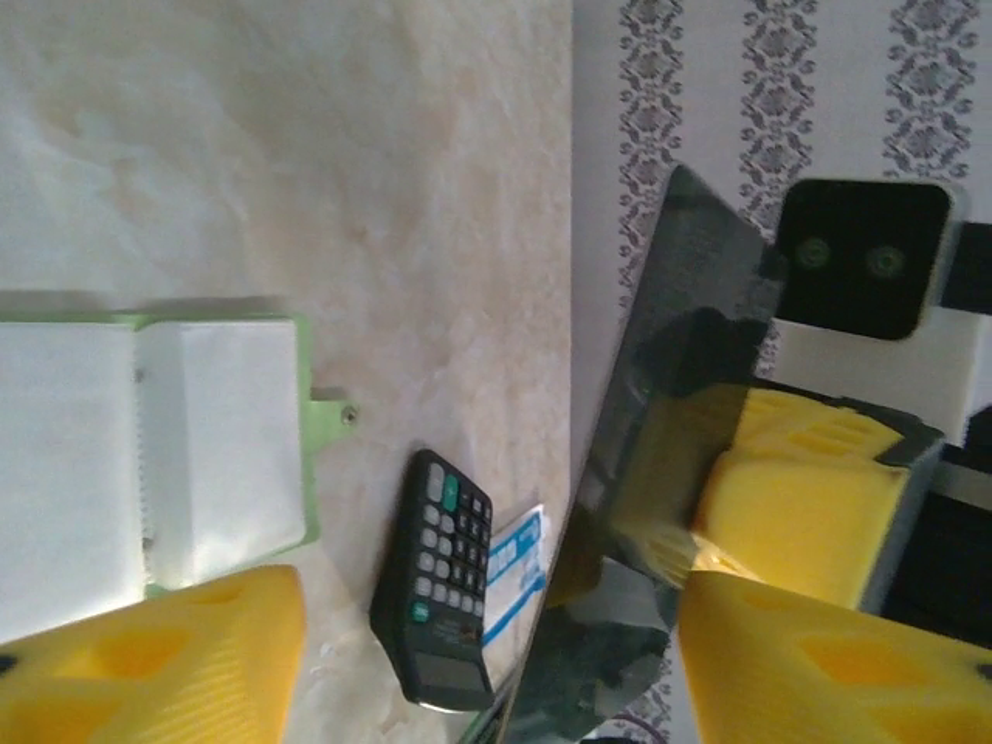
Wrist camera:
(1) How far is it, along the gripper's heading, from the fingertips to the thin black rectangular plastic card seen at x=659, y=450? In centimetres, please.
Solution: 0.9cm.
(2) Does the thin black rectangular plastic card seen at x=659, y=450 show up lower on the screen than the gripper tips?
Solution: No.
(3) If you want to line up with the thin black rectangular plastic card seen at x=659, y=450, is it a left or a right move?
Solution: Right.
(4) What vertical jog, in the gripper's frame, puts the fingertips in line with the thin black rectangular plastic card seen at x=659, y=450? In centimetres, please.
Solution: Up 2.2cm.
